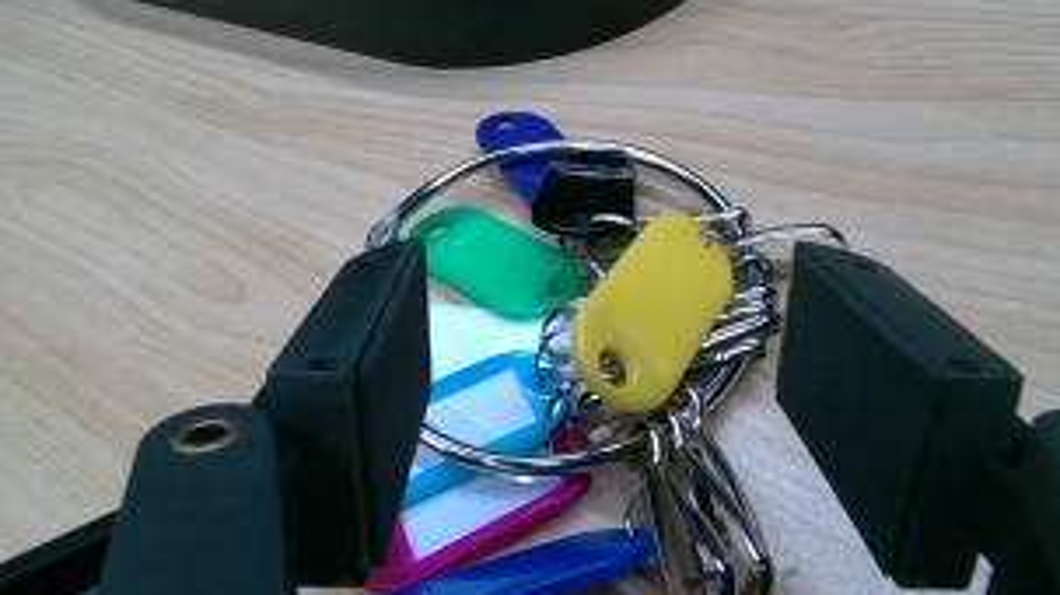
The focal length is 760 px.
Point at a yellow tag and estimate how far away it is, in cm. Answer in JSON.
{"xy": [652, 313], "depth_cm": 13.2}
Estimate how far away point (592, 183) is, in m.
0.169
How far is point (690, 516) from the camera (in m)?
0.116
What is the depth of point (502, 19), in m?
0.220
